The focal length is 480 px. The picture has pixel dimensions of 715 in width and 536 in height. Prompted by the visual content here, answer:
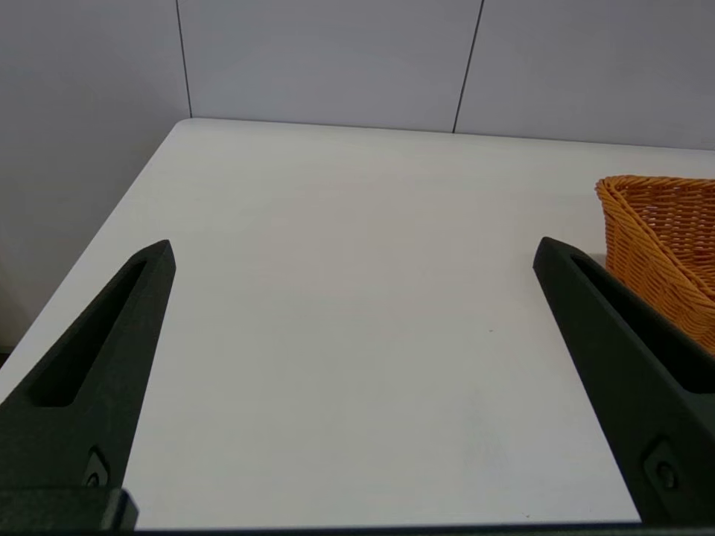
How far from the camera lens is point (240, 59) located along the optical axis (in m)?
0.631

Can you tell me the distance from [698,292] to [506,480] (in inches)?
7.15

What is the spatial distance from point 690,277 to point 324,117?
496 mm

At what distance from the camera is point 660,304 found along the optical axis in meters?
0.390

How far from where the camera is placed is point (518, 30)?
632 millimetres

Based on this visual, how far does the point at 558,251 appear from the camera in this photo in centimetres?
11.6

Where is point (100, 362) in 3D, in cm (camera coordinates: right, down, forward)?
(-4.5, 1.6, 8.0)

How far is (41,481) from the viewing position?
6.0 cm

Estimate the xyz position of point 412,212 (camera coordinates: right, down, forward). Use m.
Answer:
(0.061, -0.062, 0.546)

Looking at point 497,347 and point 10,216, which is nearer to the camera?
point 497,347

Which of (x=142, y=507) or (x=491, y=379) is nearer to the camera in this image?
(x=142, y=507)

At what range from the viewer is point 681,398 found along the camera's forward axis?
7.7 centimetres

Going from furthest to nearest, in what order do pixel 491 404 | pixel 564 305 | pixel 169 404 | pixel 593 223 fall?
pixel 593 223 > pixel 491 404 > pixel 169 404 > pixel 564 305

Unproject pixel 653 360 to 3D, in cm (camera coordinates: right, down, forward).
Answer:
(5.0, 1.6, 8.5)

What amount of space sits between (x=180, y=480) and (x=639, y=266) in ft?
1.253

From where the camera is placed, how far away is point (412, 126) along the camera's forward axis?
2.336 ft

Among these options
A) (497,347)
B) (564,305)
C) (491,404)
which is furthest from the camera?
(497,347)

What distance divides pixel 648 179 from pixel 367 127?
373 mm

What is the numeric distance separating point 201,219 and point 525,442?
36.1 cm

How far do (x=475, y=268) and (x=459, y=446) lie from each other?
20.0 centimetres

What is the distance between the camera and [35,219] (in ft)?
2.535

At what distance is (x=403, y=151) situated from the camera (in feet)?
2.167
